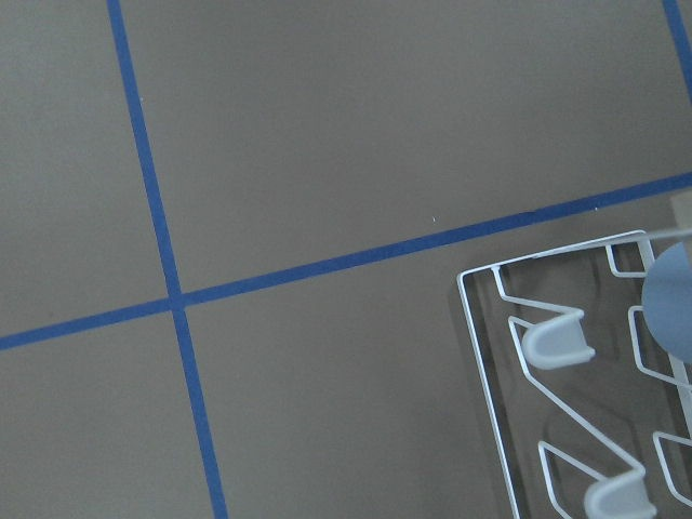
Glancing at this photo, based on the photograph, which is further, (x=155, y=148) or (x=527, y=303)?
(x=155, y=148)

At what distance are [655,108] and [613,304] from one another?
0.144 m

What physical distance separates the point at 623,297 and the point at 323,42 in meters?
0.285

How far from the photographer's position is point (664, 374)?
0.347 metres

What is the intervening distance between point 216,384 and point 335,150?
193mm

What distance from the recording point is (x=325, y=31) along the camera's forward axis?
14.85 inches

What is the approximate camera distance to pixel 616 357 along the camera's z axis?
1.150ft

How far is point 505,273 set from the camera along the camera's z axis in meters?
0.357

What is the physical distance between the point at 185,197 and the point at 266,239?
0.070m

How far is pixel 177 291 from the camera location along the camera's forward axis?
14.75 inches

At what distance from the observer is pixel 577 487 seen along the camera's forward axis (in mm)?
349

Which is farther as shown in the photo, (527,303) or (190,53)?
(190,53)

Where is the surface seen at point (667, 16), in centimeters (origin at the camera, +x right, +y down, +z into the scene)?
(23.3, -17.7, 36.0)

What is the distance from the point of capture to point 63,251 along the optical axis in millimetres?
383

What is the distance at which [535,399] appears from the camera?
13.91 inches

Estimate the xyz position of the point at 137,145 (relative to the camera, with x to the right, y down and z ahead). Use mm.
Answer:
(-159, -89, 383)

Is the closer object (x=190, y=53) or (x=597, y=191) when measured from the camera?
(x=597, y=191)

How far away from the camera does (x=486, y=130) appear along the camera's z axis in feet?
1.198

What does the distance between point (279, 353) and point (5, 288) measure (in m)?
0.218

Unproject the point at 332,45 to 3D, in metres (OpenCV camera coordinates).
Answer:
(-0.010, -0.162, 0.376)

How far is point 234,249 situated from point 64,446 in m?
0.194
